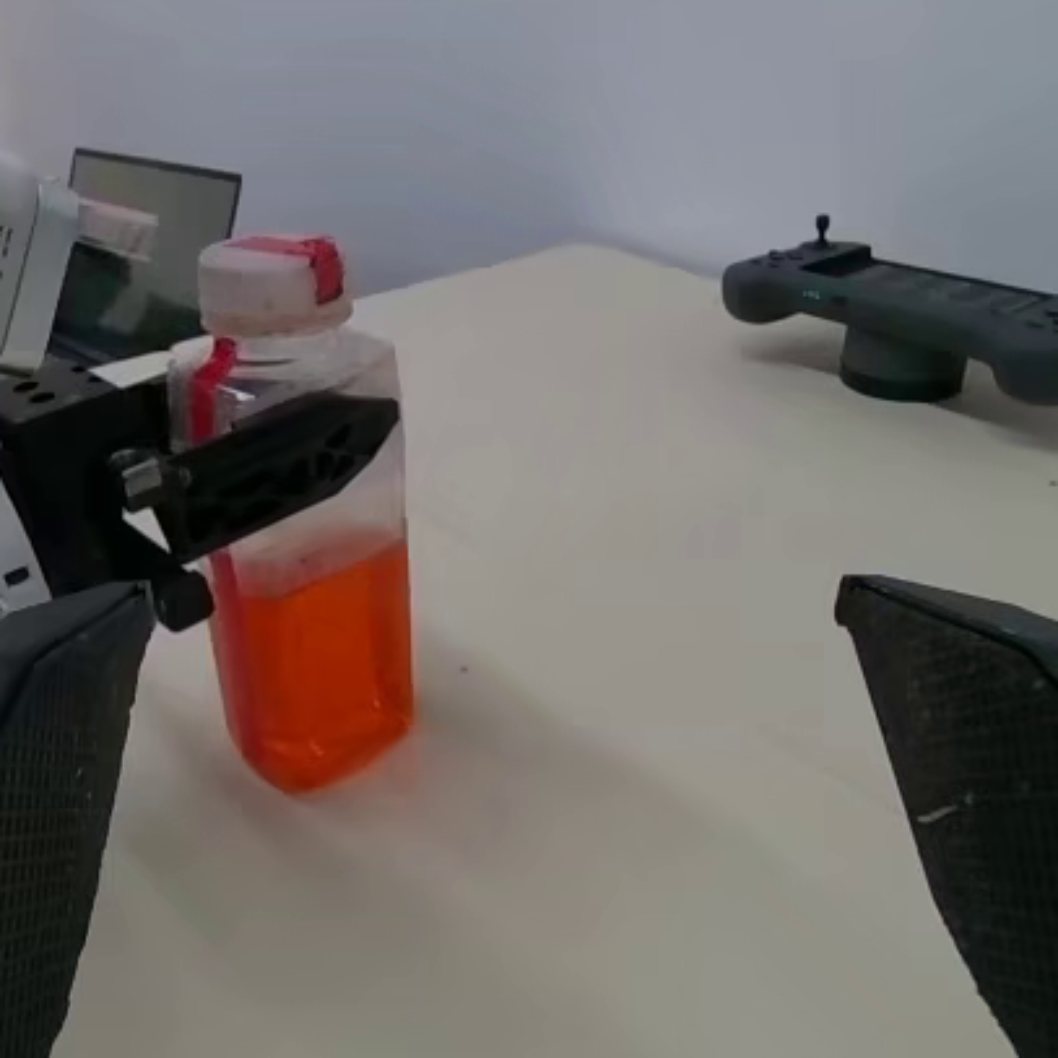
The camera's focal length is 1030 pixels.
Regarding the picture, is the bottle down or up from the white cap near (266, 284)?
A) down B) up
A) down
With the wrist camera held in place, toward which side should the white cap near (266, 284) be moved to centre it horizontally in the image?
A) left B) right
B) right
